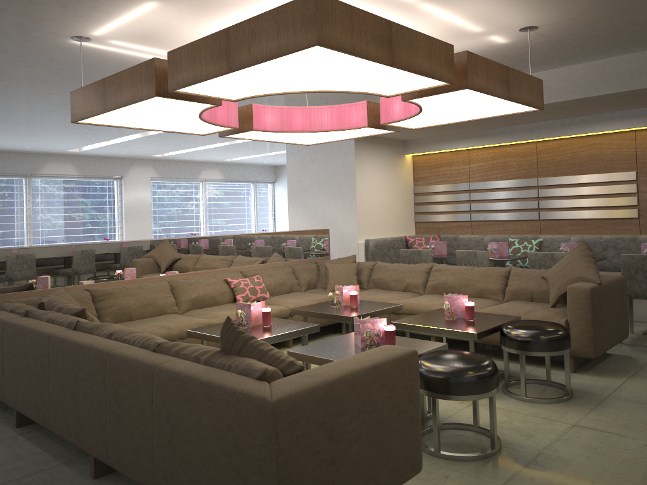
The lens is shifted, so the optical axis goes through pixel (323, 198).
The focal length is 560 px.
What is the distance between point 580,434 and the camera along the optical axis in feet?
9.48

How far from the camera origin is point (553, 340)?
3368 mm

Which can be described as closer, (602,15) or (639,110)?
(602,15)

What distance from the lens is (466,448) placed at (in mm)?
2761

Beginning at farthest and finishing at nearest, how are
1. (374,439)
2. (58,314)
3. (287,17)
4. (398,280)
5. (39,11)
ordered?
1. (398,280)
2. (39,11)
3. (58,314)
4. (287,17)
5. (374,439)

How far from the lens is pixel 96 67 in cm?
476

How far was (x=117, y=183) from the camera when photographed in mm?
11649

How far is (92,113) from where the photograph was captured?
376cm

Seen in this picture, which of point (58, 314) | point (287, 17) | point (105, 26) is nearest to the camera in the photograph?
point (287, 17)

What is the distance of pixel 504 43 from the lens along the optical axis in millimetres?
4481

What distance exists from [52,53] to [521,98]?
352cm

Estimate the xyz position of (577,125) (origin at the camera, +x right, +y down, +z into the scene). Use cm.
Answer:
(285, -82, 625)

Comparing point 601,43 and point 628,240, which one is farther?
point 628,240

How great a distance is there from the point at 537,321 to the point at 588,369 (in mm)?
827

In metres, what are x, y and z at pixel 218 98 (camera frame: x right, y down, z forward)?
(-0.63, -0.60, 3.35)

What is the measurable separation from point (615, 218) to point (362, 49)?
15.8ft

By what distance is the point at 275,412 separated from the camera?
5.53 ft

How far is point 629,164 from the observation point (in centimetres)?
607

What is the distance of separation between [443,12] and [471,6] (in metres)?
0.19

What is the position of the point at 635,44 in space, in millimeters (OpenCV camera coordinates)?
(2584, -1275, 4620)

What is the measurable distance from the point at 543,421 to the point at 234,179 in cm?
1133

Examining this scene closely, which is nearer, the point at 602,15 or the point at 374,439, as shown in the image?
the point at 374,439

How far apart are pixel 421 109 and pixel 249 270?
2.47 metres
